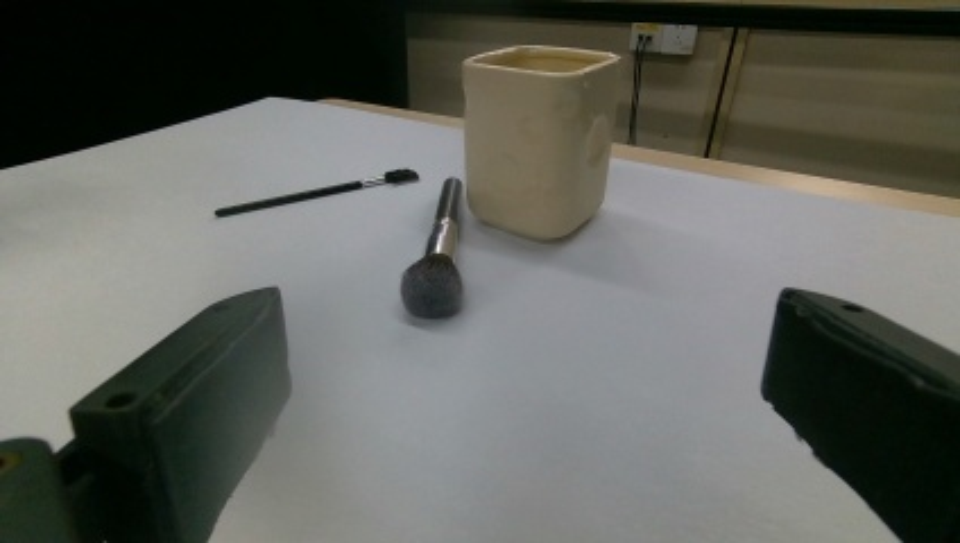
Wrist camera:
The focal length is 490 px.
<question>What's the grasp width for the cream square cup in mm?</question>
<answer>approx. 94 mm</answer>
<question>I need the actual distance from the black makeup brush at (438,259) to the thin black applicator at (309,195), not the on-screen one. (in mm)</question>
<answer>approx. 182 mm</answer>
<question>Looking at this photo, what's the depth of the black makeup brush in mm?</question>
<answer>approx. 269 mm</answer>
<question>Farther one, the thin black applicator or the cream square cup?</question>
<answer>the thin black applicator</answer>
